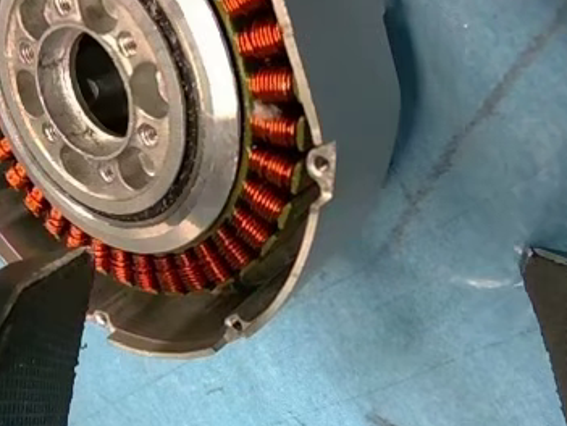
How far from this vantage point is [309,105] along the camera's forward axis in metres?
0.082

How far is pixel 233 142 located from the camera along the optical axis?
0.098 metres

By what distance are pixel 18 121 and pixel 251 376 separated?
0.093 metres

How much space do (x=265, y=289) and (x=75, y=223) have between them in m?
0.046

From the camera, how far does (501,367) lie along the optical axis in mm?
125

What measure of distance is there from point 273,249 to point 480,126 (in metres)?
0.040

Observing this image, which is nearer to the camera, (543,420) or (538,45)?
(538,45)

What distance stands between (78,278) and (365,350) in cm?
7.4

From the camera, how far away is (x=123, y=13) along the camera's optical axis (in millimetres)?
99

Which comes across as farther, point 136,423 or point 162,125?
point 136,423

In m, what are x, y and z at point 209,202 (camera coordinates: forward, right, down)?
(0.106, -0.012, -0.002)

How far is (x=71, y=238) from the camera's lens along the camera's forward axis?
136 mm

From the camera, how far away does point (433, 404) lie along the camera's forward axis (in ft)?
0.456

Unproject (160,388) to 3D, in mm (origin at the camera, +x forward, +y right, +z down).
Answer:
(206, -40, 58)

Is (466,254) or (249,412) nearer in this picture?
(466,254)

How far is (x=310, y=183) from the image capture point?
9.7 centimetres

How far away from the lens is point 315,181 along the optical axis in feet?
0.315

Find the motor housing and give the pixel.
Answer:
(117, 84)
